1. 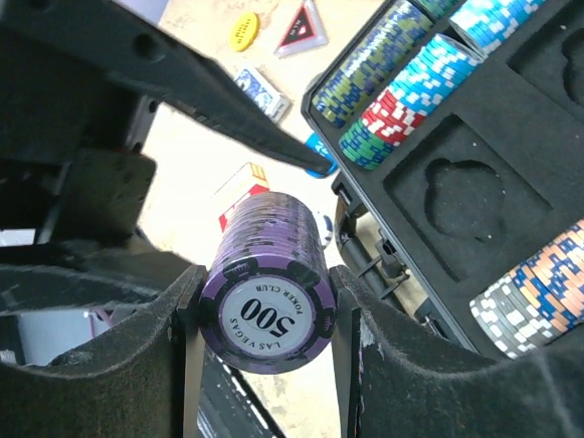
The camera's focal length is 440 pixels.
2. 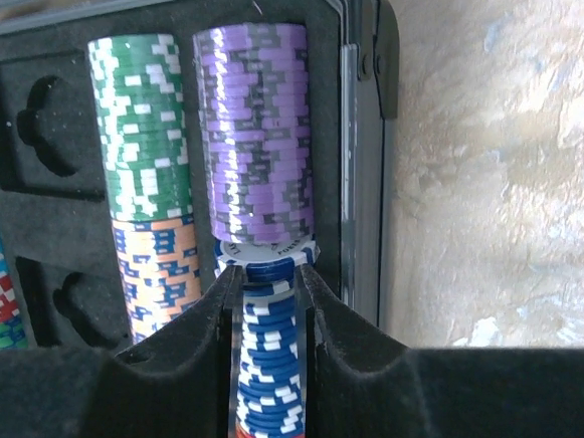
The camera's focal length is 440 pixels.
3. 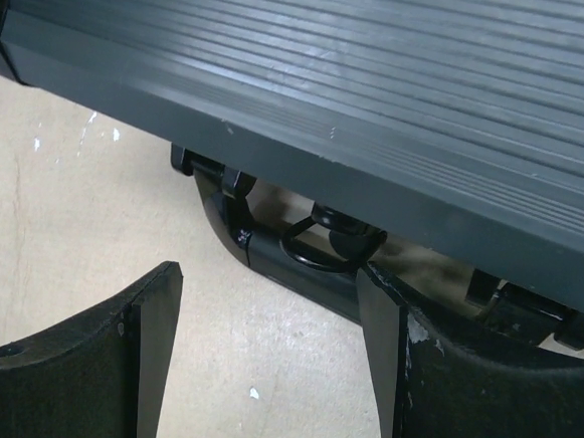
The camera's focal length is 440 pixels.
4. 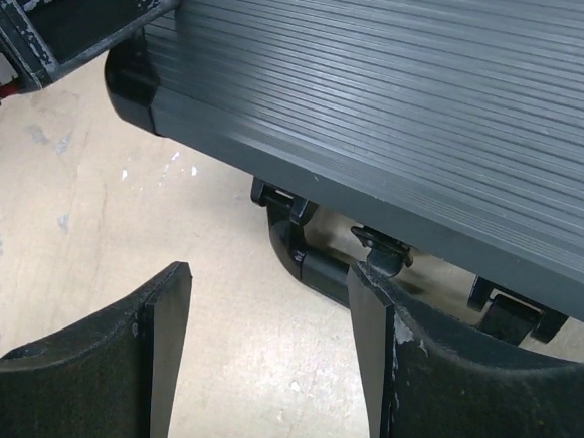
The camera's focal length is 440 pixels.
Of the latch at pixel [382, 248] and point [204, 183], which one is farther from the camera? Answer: point [204, 183]
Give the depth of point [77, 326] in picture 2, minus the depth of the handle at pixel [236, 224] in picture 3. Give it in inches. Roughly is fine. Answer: 3
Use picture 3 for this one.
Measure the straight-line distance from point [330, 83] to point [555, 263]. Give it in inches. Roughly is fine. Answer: 2
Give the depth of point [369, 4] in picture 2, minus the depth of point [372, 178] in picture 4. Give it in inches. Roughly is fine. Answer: -1
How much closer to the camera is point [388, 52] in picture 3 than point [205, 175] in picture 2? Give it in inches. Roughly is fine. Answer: 3
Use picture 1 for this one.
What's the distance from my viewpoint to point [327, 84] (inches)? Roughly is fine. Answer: 14
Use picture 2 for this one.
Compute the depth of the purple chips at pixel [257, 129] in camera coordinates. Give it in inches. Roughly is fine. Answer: 5
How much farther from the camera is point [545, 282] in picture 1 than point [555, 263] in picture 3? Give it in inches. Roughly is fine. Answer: 5
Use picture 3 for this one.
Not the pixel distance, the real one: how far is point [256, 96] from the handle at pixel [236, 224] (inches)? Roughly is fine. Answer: 4
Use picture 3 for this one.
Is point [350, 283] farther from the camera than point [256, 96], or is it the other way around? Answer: point [350, 283]
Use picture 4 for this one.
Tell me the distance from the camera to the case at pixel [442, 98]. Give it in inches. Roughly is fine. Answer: 6
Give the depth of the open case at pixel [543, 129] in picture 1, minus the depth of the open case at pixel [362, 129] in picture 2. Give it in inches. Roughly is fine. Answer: 4
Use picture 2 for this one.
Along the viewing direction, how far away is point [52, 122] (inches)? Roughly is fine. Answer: 9
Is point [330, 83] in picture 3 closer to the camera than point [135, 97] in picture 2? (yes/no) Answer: yes
